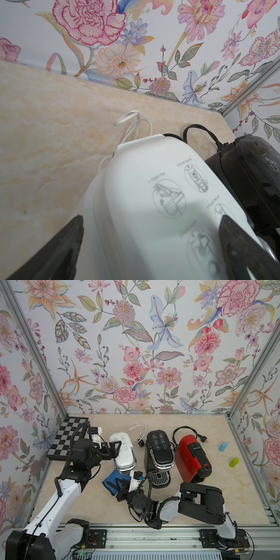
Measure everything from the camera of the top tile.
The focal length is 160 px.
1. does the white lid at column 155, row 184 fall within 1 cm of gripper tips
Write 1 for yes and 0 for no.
0
